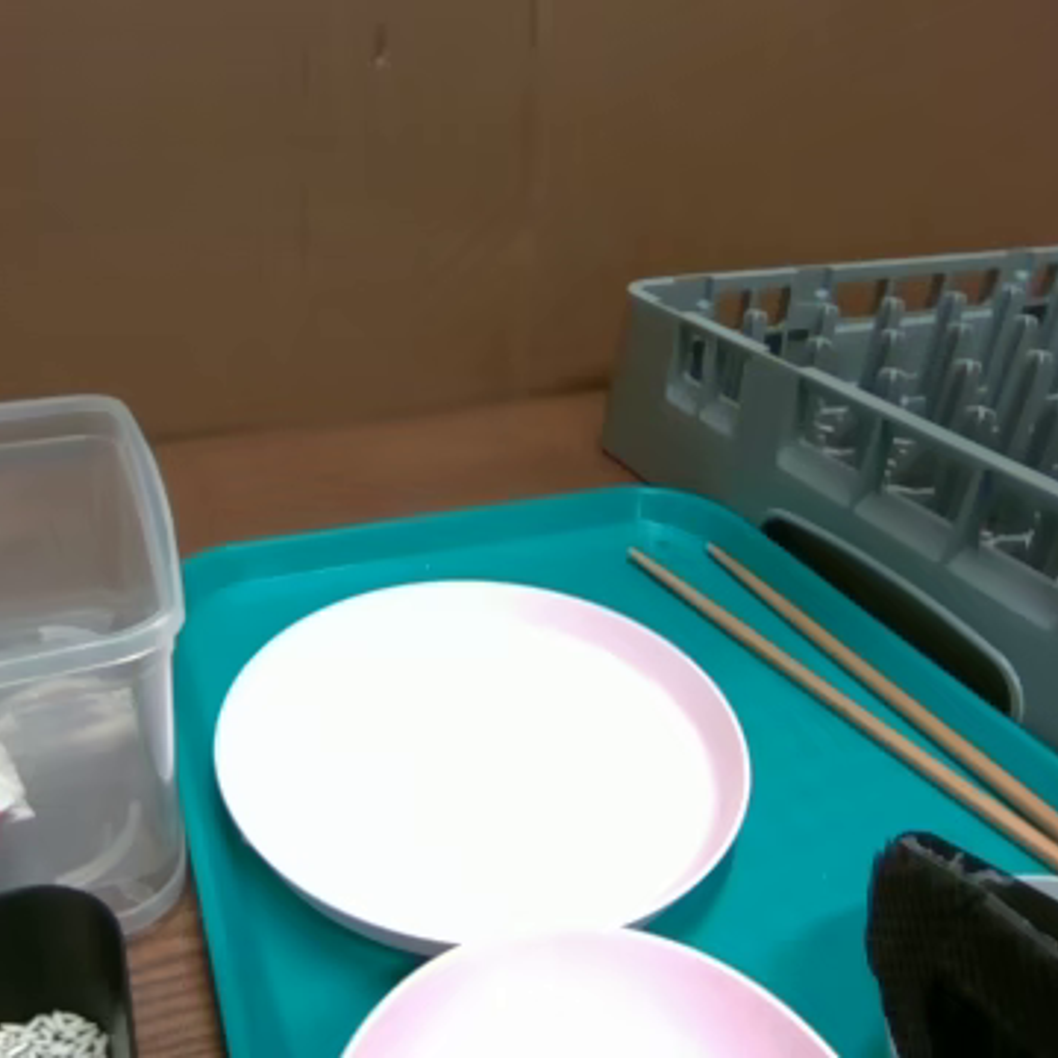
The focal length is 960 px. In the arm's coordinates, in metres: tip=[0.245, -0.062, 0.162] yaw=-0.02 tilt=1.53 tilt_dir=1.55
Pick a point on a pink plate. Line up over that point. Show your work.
Pink plate: pixel (577, 997)
Spot straight below the gripper: below the image
Error right in the image ≈ 0.043 m
Error up in the image ≈ 0.084 m
Image right, in the arm's axes = (cos(yaw), sin(yaw)) = (cos(-0.02), sin(-0.02)) = (1.000, -0.020)
Image up, in the arm's axes = (-sin(yaw), cos(yaw)) = (0.020, 1.000)
Move = error right * image right + error up * image up = 0.043 * (1.000, -0.020) + 0.084 * (0.020, 1.000) = (0.045, 0.083) m
Target = tip + move = (0.245, -0.062) + (0.045, 0.083) = (0.290, 0.021) m
Length of the move = sqrt(0.045^2 + 0.083^2) = 0.094 m
Lined up before the move (within 0.02 m)? 0.094 >= 0.02, so no
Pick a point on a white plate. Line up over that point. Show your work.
White plate: pixel (474, 747)
Spot straight below the gripper: below the image
Error right in the image ≈ 0.026 m
Error up in the image ≈ 0.210 m
Image right, in the arm's axes = (cos(yaw), sin(yaw)) = (cos(-0.02), sin(-0.02)) = (1.000, -0.020)
Image up, in the arm's axes = (-sin(yaw), cos(yaw)) = (0.020, 1.000)
Move = error right * image right + error up * image up = 0.026 * (1.000, -0.020) + 0.210 * (0.020, 1.000) = (0.030, 0.209) m
Target = tip + move = (0.245, -0.062) + (0.030, 0.209) = (0.275, 0.147) m
Length of the move = sqrt(0.030^2 + 0.209^2) = 0.211 m
Lined up before the move (within 0.02 m)? 0.211 >= 0.02, so no
